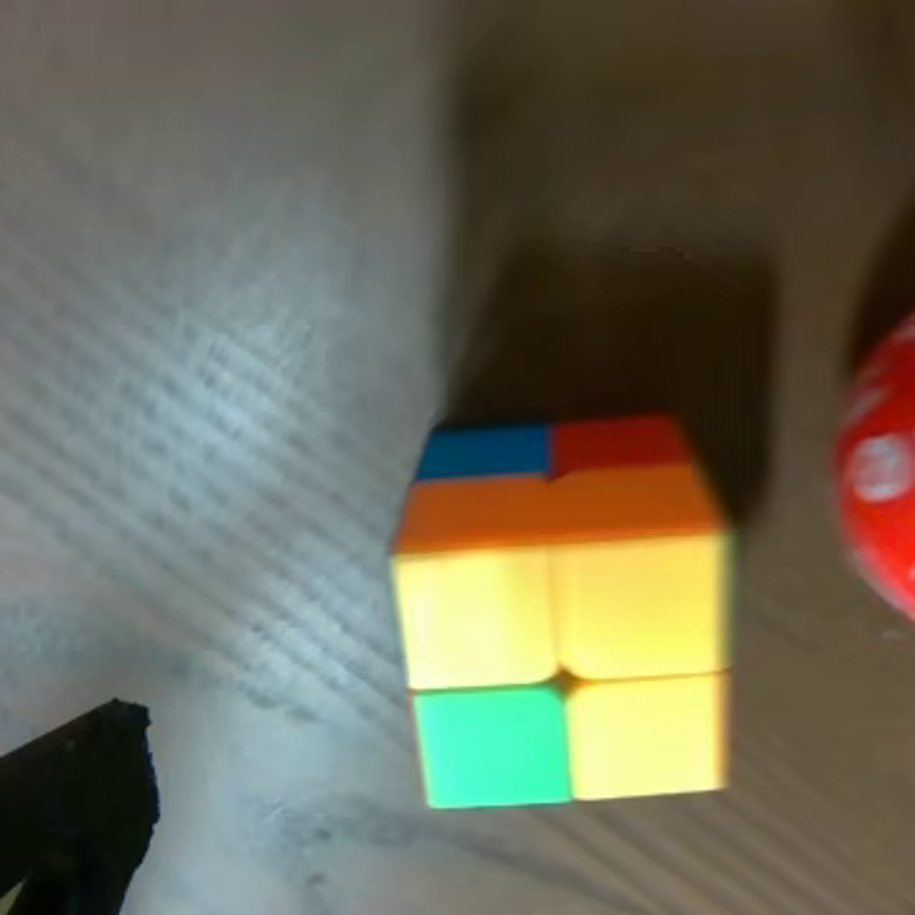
(1) Comparing the multicolour cube near (565,537) with the block near (491,733), which is smaller in real life?
Solution: block
(2) For reaching the multicolour cube near (565,537), does the block near (491,733) go up or down in the picture?
Solution: up
